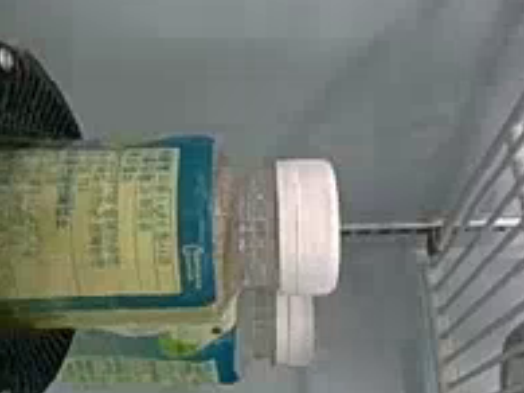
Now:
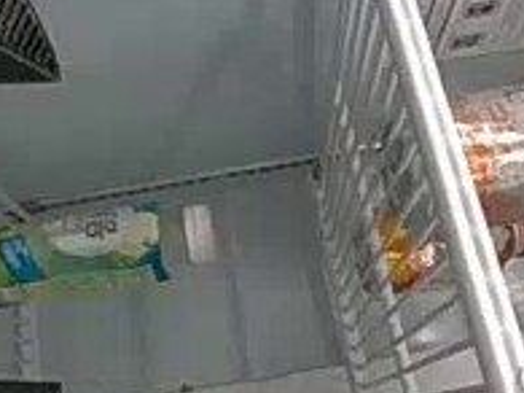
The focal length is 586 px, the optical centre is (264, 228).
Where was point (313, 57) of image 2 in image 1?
[488, 91]
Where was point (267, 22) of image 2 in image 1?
[447, 26]
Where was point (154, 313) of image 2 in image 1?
out of view
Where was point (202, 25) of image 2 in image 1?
[354, 16]
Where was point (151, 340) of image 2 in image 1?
out of view
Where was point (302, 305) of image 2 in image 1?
out of view
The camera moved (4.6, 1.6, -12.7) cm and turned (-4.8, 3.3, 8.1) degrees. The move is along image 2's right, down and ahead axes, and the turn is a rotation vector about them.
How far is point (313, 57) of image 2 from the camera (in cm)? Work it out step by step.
In image 1: (488, 91)
Lens distortion: small
Without the rotation = (488, 91) rotated by (4.8, -3.3, -8.1) degrees = (430, 13)
Shift in x = 430 - 313 = 117 px
Pixels from centre = 430 - 264 = 166 px
Depth = (focal length · move right - pixels from centre · move ahead) / shift = (586 · 4.6 - 166 · (-12.7)) / 117 = (2695.6 - (-2108.2)) / 117 = 4803.8 / 117 = 41.1 cm
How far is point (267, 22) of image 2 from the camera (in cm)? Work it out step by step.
In image 1: (447, 26)
Lens distortion: small
Without the rotation = (447, 26) rotated by (4.8, -3.3, -8.1) degrees = (382, -49)
Shift in x = 382 - 267 = 115 px
Pixels from centre = 382 - 264 = 118 px
Depth = (focal length · move right - pixels from centre · move ahead) / shift = (586 · 4.6 - 118 · (-12.7)) / 115 = (2695.6 - (-1498.6)) / 115 = 4194.2 / 115 = 36.5 cm
